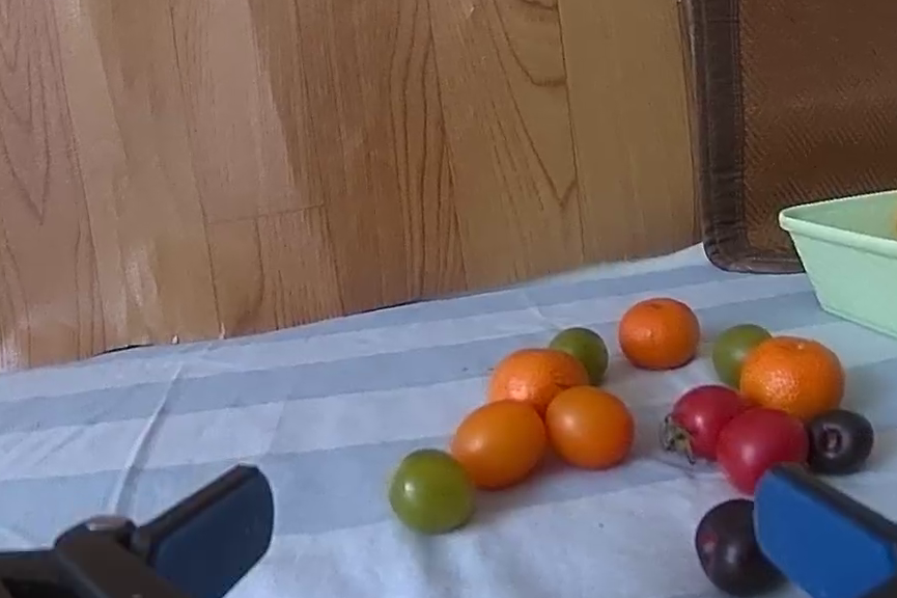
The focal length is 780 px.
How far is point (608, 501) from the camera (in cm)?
25.5
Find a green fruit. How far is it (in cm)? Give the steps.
Location: (432, 495)
Edges: (401, 462), (462, 524)
Apparent size = sqrt((462 - 401)^2 + (524 - 462)^2) = 87 px
True size: about 2.8 cm
Distance from the camera = focal length * true size / apparent size = 780 * 2.8 / 87 = 25.1 cm
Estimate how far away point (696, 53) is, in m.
0.529
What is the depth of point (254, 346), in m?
0.475
